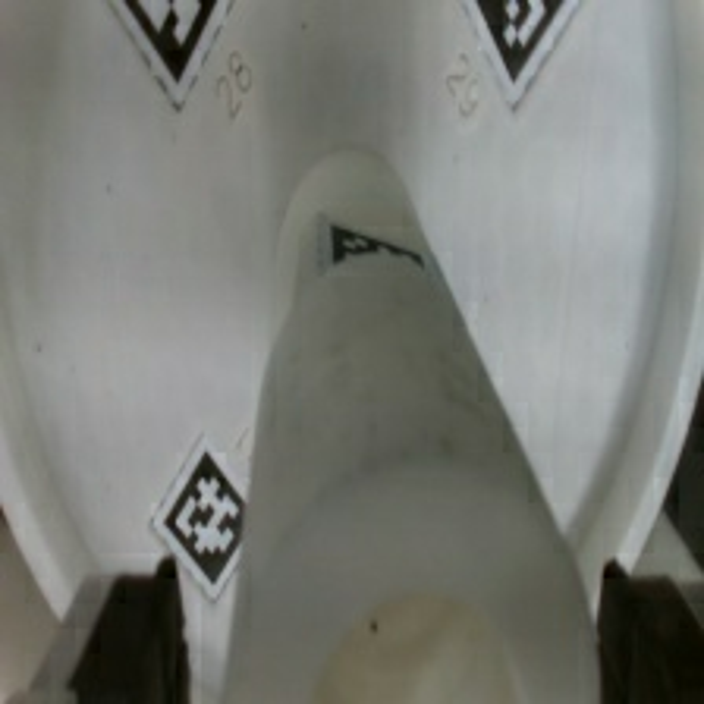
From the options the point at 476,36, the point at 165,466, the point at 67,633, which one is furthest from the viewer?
the point at 165,466

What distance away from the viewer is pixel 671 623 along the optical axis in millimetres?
70

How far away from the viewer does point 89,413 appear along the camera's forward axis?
146mm

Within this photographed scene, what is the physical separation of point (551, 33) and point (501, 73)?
14 mm

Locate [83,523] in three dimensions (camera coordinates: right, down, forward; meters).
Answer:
(-0.083, 0.030, 0.152)

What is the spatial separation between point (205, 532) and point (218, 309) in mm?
43

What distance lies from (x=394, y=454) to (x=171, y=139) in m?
0.10

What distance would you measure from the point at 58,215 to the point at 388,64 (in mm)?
91

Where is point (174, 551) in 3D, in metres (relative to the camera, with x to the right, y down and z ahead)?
(-0.058, 0.037, 0.158)

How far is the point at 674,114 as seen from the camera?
0.456ft

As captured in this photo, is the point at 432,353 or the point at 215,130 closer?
the point at 432,353

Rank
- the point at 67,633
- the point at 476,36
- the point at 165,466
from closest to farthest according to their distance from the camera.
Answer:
the point at 67,633, the point at 476,36, the point at 165,466

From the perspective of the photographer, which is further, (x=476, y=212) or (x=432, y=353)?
(x=476, y=212)

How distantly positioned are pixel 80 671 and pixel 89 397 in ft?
0.30

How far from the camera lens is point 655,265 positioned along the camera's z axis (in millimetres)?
150

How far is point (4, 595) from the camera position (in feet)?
0.45

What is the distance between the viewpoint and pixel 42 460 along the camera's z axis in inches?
5.62

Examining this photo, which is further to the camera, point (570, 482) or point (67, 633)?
point (570, 482)

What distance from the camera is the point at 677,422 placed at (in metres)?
0.15

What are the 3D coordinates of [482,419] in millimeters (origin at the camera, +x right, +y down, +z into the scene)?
(16, 5, 65)

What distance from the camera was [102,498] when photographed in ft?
0.50

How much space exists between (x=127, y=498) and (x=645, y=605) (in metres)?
0.14

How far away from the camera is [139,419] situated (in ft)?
0.49
